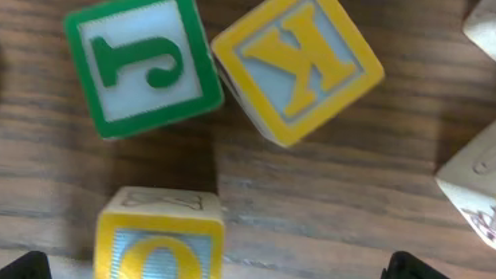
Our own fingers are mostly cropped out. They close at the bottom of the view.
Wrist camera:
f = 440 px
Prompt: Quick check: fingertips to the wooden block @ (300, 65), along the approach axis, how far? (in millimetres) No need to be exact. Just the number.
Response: 25

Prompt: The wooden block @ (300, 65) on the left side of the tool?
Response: No.

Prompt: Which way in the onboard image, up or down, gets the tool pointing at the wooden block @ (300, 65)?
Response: up

